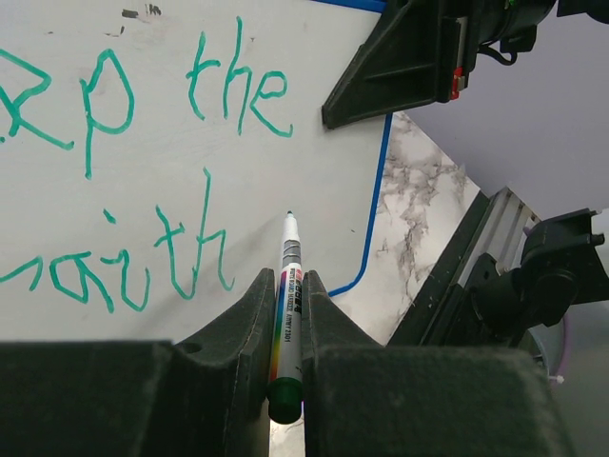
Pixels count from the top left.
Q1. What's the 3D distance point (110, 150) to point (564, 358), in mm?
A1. 549 mm

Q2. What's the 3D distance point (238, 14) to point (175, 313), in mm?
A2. 169 mm

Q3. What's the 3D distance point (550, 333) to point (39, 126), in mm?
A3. 574 mm

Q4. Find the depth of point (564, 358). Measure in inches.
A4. 18.4 in

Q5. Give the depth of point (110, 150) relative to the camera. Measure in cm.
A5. 17.1 cm

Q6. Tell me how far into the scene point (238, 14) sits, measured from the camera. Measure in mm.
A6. 181 mm

